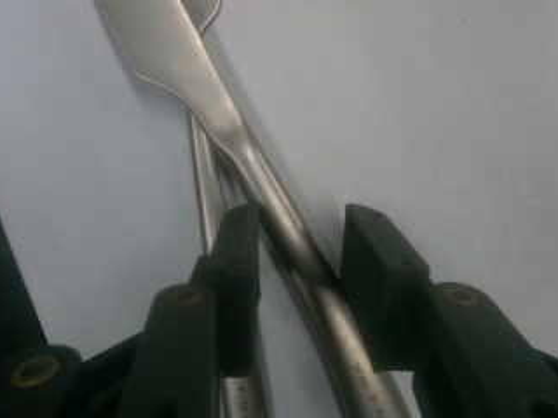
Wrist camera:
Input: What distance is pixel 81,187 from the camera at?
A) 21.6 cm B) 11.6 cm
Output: B
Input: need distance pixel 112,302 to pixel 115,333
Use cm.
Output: 1.0 cm.
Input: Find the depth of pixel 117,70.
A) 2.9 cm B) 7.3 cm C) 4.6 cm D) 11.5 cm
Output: D
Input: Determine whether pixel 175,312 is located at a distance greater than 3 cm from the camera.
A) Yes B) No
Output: A
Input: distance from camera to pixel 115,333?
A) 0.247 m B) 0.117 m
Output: B
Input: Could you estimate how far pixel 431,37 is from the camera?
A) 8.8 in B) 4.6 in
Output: B
